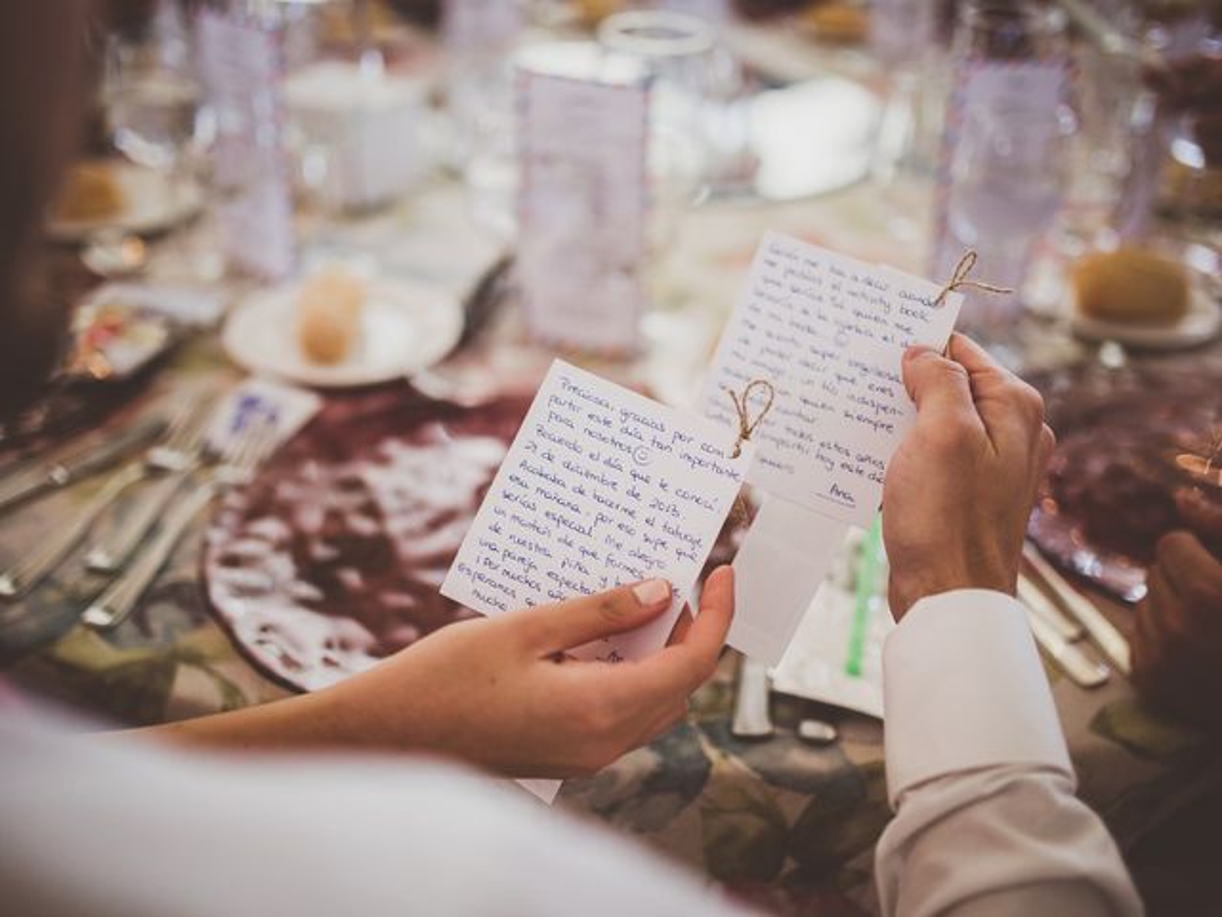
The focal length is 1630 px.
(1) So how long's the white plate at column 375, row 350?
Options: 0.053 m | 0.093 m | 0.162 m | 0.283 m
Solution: 0.162 m
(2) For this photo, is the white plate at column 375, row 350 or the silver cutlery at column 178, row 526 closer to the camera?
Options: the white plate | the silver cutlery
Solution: the silver cutlery
